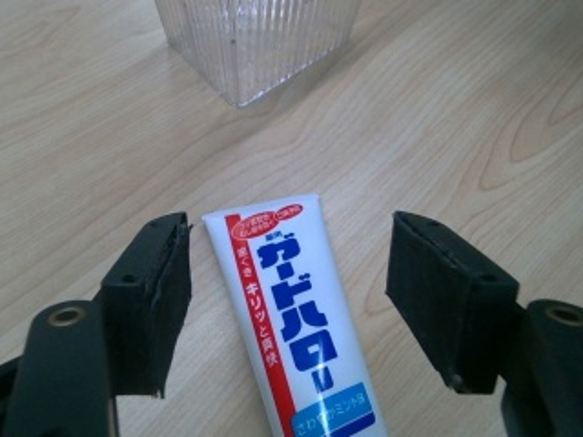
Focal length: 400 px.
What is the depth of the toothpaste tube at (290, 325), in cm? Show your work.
Real size ≈ 4.6 cm
Opposite edges: (244, 339), (348, 309)
Size in the image = √((348 − 244)² + (339 − 309)²) = 108 px
Distance from the camera = focal length × real size / size in the image = 400 × 4.6 / 108 = 17.0 cm
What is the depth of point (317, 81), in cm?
24.7
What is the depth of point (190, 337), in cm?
18.5
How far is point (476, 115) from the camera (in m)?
0.24
